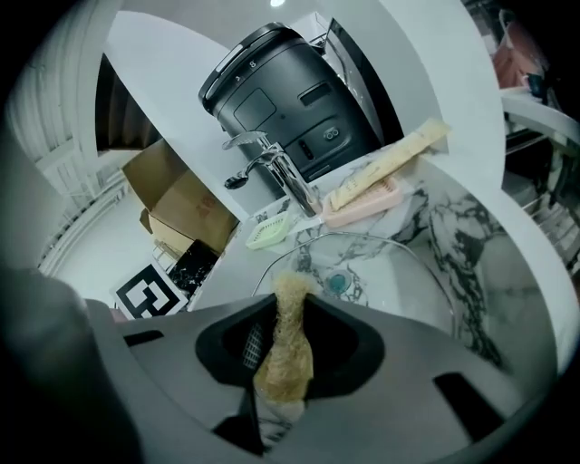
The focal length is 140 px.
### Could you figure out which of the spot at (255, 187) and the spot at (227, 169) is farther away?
spot at (255, 187)

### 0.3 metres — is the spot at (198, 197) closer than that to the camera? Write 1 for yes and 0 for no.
0

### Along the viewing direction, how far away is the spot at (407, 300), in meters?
0.165

